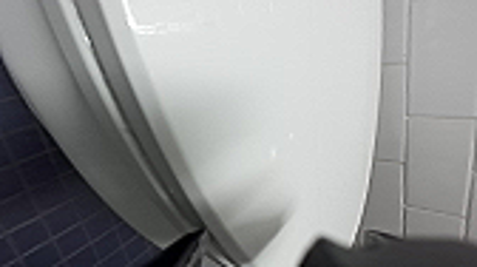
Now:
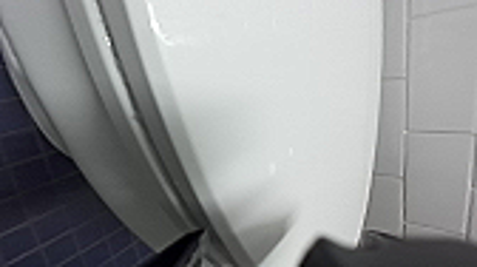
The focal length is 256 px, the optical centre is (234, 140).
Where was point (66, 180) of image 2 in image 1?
[73, 174]
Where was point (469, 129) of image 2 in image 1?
[470, 113]
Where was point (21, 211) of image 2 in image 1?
[31, 205]
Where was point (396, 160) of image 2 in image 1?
[396, 146]
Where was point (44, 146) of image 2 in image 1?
[48, 142]
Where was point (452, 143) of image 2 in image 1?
[453, 128]
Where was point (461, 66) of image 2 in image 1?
[463, 50]
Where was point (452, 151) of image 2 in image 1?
[453, 136]
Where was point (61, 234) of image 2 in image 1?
[71, 226]
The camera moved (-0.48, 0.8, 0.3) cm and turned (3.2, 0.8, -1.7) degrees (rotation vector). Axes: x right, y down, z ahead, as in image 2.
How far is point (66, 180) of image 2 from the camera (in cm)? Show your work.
Same point in image 1: (73, 174)
Lens distortion: small
Without the rotation = (73, 174) rotated by (-3.2, -0.8, 1.7) degrees = (65, 184)
Parallax in y = 184 - 180 = 4 px, too small to triangulate
Estimated depth ≈ 46.8 cm
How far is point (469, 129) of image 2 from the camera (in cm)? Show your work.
Same point in image 1: (470, 113)
Lens distortion: small
Without the rotation = (470, 113) rotated by (-3.2, -0.8, 1.7) degrees = (463, 134)
Parallax in x = 463 - 469 = -6 px, too small to triangulate
Estimated depth ≈ 33.5 cm
